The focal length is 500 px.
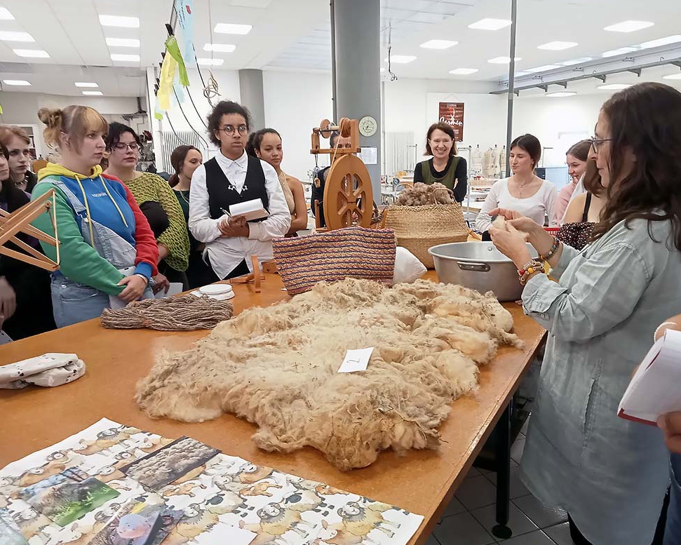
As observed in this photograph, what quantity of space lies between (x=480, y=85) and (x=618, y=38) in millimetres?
4677

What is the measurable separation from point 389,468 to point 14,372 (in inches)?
35.9

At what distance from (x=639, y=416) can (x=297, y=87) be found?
1117 centimetres

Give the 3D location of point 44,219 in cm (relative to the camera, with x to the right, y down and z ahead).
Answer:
(-105, -19, 177)

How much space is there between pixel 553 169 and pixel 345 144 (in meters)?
5.15

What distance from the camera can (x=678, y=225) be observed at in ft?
3.48

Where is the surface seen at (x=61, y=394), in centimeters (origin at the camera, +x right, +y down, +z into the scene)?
(-67, 29, 119)

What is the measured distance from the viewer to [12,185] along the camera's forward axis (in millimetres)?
2254

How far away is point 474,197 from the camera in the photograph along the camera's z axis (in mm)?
7676

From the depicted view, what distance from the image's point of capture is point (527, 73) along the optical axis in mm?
11528

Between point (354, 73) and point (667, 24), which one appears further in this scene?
point (667, 24)

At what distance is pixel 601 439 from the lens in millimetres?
1200

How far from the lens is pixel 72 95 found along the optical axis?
40.6 ft

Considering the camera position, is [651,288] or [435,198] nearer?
[651,288]

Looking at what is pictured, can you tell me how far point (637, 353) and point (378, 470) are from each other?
2.24 ft

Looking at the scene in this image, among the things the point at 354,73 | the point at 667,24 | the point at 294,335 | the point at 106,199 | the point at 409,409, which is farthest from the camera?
the point at 667,24

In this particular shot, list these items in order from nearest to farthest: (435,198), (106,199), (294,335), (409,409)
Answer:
(409,409) < (294,335) < (106,199) < (435,198)

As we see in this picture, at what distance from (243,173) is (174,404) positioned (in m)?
1.66

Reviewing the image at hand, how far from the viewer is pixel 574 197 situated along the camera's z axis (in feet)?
7.92

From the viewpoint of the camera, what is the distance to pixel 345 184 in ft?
7.48

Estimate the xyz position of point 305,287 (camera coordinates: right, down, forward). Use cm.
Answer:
(-13, 5, 183)

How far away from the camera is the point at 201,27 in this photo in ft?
22.7

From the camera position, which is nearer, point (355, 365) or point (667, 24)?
point (355, 365)
